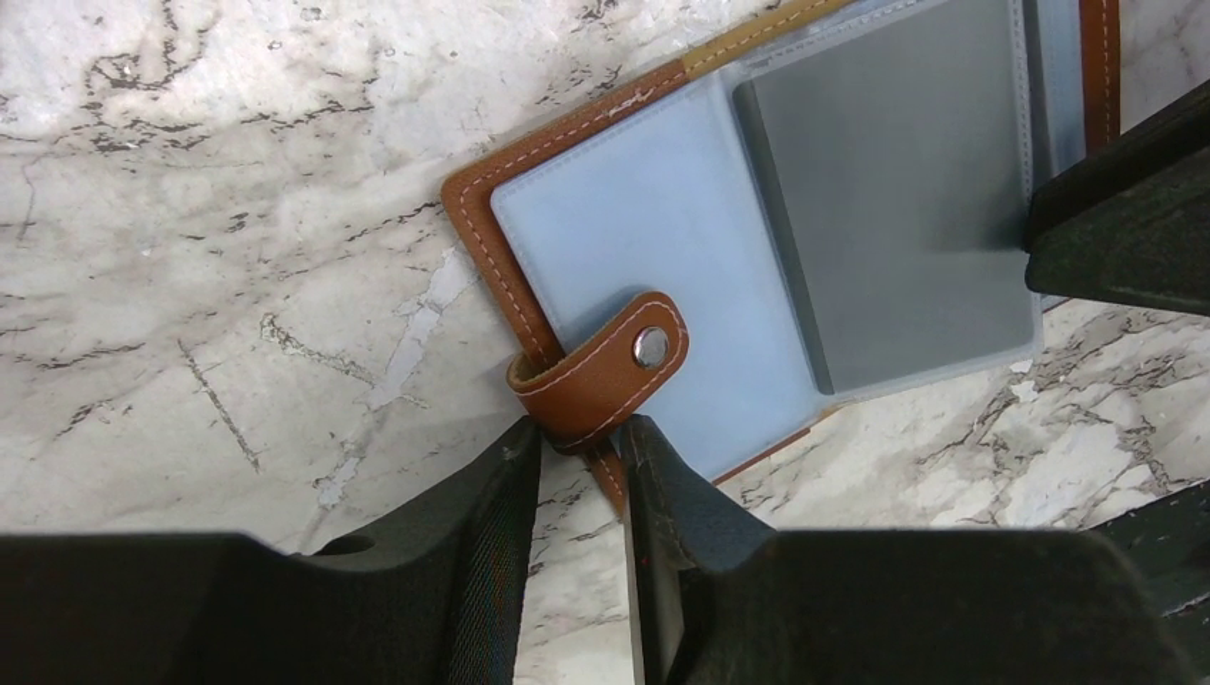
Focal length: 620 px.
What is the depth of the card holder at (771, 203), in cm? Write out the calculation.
True size ≈ 14.8 cm
Edge pixels: (518, 338), (1080, 106)
Apparent size = √((1080 - 518)² + (338 - 106)²) = 608 px
Depth = focal length × true size / apparent size = 620 × 14.8 / 608 = 15.1 cm
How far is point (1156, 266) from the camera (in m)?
0.114
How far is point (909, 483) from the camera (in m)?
0.199
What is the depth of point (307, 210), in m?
0.121
